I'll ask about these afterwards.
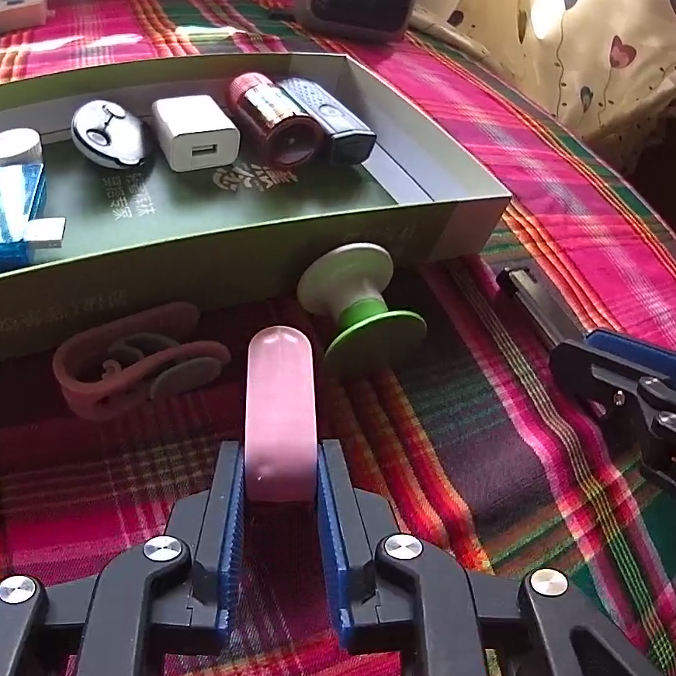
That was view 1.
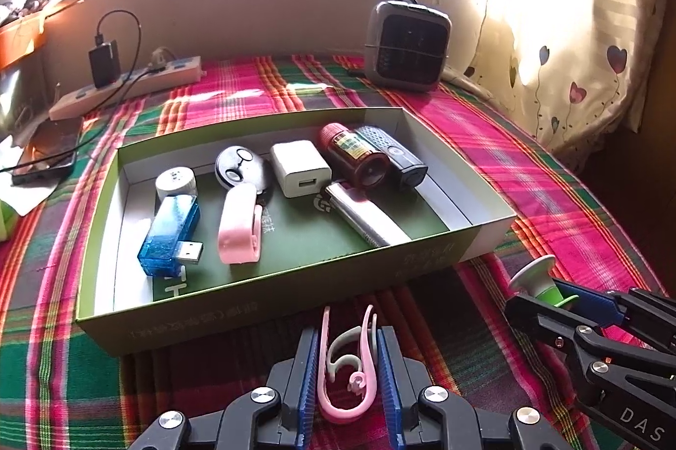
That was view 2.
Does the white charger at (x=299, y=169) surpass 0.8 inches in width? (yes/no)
yes
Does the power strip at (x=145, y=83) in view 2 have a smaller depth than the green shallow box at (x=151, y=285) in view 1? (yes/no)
no
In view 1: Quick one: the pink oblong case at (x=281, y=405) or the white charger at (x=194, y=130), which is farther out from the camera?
the white charger
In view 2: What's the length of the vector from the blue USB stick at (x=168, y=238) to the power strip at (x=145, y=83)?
13.1 inches
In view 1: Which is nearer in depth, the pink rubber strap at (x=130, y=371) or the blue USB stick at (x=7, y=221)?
the pink rubber strap
